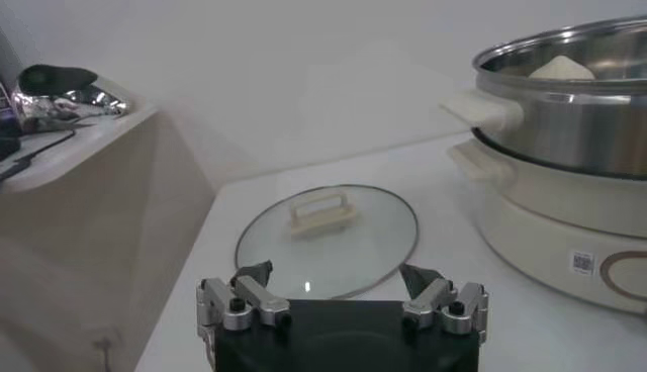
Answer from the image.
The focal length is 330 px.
Work out how far the surface at column 300, row 82 is from the cover at column 326, row 238. (in meters)
0.334 meters
Which is nearest the camera out of the surface at column 21, row 57 and the cover at column 326, row 238?
the cover at column 326, row 238
Please report the distance between the lens and the surface at column 23, row 209. (in meters)
0.762 meters
